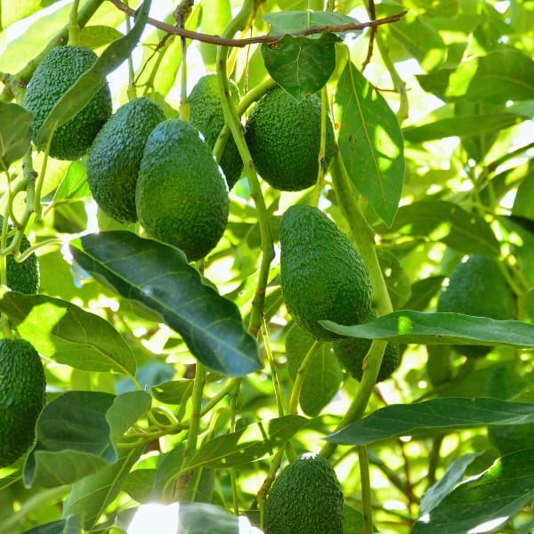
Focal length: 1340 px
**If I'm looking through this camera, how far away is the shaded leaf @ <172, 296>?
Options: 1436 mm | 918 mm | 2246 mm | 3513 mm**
918 mm

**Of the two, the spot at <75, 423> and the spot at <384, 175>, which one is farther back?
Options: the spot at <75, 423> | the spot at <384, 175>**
the spot at <384, 175>

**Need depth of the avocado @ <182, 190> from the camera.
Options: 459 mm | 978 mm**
978 mm

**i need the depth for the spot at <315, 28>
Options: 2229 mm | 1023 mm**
1023 mm

